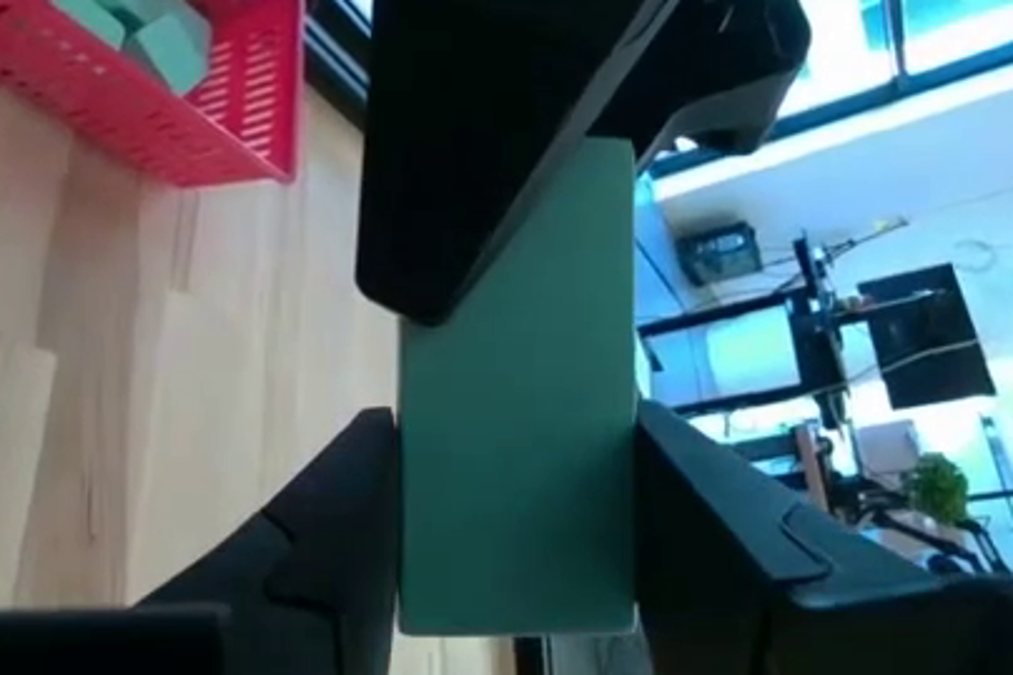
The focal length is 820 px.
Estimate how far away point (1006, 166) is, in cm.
409.0
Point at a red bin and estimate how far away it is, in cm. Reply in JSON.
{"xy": [214, 136], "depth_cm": 31.5}
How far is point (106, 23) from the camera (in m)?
0.31
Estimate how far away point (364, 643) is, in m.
0.07
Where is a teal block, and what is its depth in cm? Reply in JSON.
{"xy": [515, 375], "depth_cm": 9.8}
